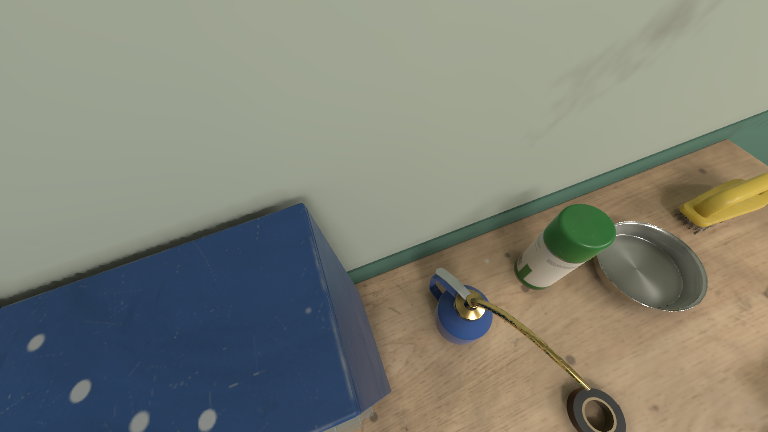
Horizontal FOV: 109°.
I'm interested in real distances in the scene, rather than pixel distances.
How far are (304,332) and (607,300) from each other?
0.50 meters

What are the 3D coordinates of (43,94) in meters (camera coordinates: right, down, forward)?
(-0.173, -0.062, 0.140)

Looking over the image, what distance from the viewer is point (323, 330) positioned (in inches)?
7.16

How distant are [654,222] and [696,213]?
0.05 meters

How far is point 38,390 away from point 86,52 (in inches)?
8.38

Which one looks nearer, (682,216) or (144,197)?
(144,197)

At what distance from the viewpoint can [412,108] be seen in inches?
9.12

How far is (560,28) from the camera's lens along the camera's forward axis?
0.720 feet

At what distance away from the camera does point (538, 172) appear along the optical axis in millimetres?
417

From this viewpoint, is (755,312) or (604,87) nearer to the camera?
(604,87)

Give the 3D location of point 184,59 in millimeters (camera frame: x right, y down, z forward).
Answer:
(-108, -85, 149)

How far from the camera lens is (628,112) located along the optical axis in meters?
0.37

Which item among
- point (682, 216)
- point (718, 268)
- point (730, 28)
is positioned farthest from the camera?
point (682, 216)

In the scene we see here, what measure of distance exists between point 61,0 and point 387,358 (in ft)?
1.55

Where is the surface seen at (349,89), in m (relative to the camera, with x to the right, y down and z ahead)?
(-0.025, -0.091, 0.197)

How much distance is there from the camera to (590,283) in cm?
46.9

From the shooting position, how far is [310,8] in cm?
15.0

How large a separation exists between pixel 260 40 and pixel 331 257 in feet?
0.64

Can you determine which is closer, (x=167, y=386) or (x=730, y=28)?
(x=167, y=386)

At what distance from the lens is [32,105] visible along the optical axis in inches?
5.58

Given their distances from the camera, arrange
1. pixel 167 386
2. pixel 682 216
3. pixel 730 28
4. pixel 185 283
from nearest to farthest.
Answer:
pixel 167 386, pixel 185 283, pixel 730 28, pixel 682 216

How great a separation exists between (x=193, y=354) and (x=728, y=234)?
2.633ft

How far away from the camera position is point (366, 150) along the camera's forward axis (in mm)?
252
